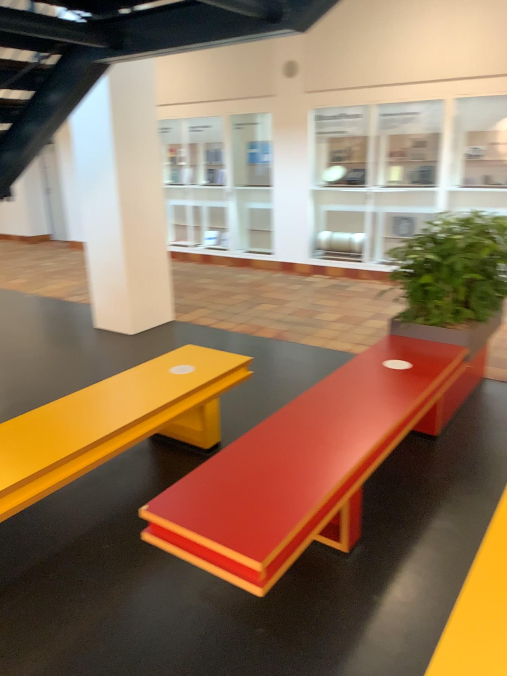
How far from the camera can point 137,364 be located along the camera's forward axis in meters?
4.44

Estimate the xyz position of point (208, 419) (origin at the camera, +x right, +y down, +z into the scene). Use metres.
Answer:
(-0.24, 0.50, 3.12)

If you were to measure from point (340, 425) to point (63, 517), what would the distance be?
1.34m

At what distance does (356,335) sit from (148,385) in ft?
8.27

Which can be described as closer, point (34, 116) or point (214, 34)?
point (214, 34)

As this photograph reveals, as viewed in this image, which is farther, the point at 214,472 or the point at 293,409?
the point at 293,409

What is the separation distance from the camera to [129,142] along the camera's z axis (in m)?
4.97

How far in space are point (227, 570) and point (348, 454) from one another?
74cm

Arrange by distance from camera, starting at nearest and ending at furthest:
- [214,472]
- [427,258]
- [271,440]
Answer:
[214,472], [271,440], [427,258]

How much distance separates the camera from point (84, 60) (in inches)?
127

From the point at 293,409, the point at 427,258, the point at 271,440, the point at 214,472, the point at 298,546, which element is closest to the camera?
the point at 298,546

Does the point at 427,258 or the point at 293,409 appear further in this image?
the point at 427,258

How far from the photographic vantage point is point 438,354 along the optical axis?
126 inches

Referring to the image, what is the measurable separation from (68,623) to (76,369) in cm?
259

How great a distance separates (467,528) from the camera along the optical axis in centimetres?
244

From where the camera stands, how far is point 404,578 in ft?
7.11

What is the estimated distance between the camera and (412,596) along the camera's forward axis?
6.81 feet

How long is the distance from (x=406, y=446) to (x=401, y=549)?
2.90ft

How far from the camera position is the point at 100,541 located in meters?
2.41

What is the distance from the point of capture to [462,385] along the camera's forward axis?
3609 mm

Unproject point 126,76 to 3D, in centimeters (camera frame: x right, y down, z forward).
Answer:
(-109, -221, 485)

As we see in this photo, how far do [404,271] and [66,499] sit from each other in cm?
244

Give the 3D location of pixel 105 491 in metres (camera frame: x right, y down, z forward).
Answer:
(-0.73, 0.79, 2.76)
